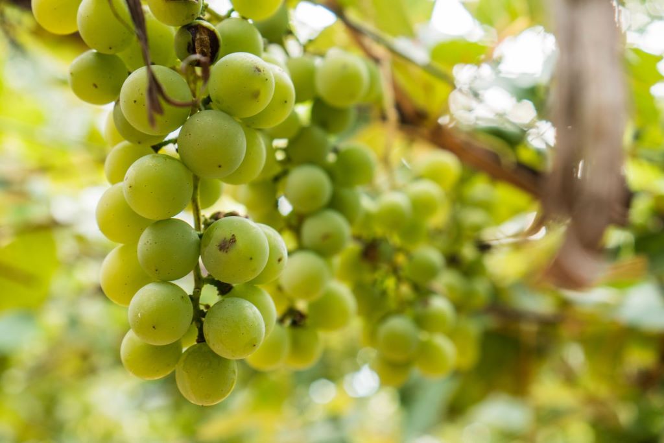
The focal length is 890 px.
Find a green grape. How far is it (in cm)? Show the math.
Pixel: (140, 101)
Edge pixels: (120, 96), (189, 107)
Size in the image = sqrt((189 - 120)^2 + (107 - 96)^2) = 70 px
Physical size: about 1.7 cm
Distance = focal length * physical size / size in the image = 890 * 1.7 / 70 = 21.6 cm
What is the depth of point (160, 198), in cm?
21.7
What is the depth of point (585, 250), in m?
0.22
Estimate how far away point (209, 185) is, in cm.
25.2
